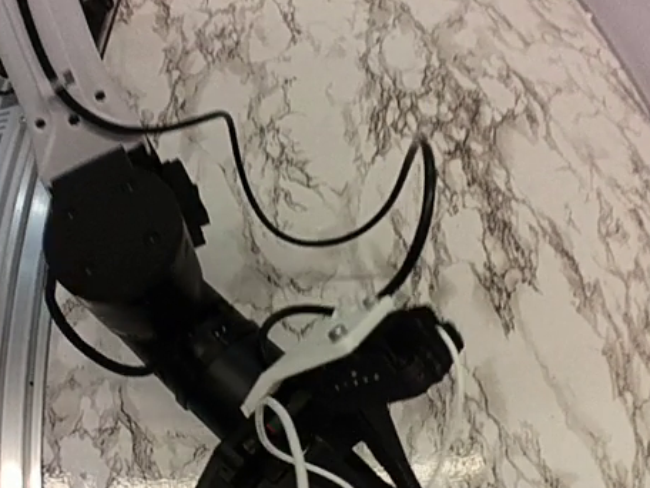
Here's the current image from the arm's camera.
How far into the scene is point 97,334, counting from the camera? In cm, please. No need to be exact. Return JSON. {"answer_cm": 36}
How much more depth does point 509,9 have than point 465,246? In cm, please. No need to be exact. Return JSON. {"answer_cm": 20}
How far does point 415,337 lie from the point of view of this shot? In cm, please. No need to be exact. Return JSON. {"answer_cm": 16}
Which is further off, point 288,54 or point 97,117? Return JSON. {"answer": "point 288,54"}
